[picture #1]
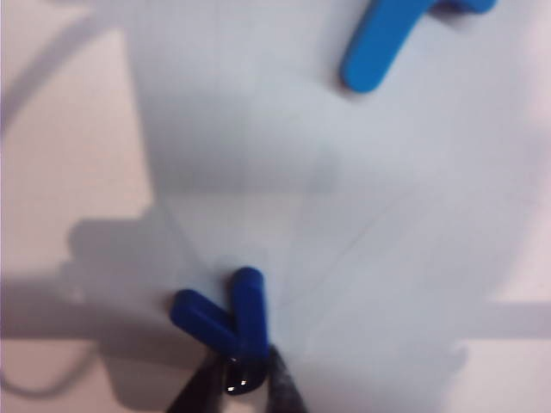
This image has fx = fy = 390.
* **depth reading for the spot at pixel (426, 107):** 7.1 centimetres
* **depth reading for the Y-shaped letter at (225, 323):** 8.8 centimetres
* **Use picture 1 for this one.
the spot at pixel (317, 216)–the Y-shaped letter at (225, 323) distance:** 3.2 centimetres
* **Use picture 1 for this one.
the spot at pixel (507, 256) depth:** 8.6 centimetres
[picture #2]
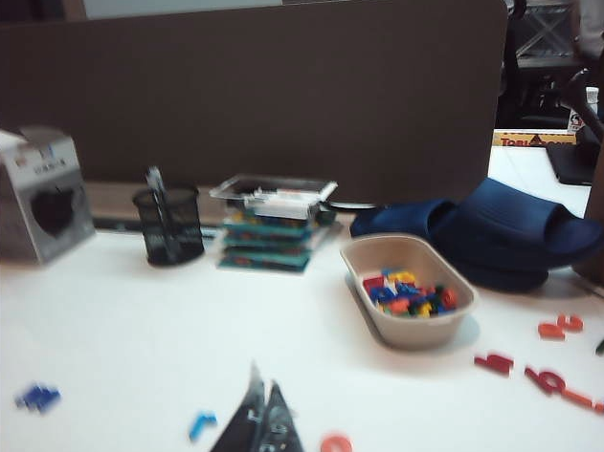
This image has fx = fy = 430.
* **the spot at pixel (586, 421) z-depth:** 35.1 centimetres
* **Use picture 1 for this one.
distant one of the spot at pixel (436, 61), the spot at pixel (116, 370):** the spot at pixel (116, 370)
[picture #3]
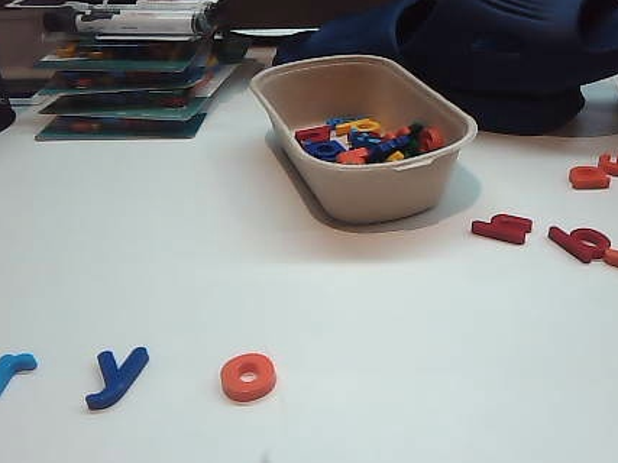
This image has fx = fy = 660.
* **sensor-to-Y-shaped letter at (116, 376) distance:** 30.0 centimetres
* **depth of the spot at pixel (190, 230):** 41.2 centimetres
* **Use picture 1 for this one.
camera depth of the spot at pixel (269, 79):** 6.8 centimetres
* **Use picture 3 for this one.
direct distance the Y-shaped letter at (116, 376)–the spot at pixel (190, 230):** 13.0 centimetres
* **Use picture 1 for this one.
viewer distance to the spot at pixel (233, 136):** 7.3 centimetres
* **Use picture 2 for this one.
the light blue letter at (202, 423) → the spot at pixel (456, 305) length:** 27.9 centimetres
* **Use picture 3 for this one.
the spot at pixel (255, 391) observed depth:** 28.8 centimetres
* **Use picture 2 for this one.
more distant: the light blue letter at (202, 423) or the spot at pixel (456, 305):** the spot at pixel (456, 305)
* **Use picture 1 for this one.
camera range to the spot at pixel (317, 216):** 8.1 centimetres
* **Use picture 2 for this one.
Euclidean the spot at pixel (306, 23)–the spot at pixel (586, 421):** 59.1 centimetres
